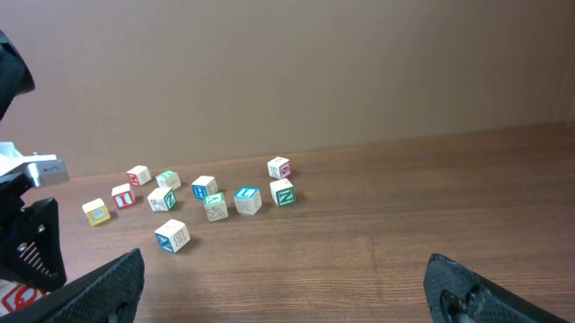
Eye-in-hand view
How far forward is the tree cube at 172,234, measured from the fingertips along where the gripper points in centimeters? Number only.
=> 23.6
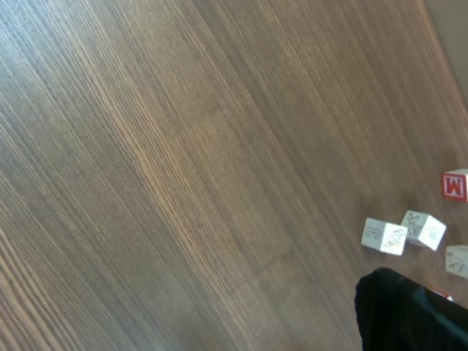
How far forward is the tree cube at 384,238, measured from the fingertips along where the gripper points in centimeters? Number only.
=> 25.7
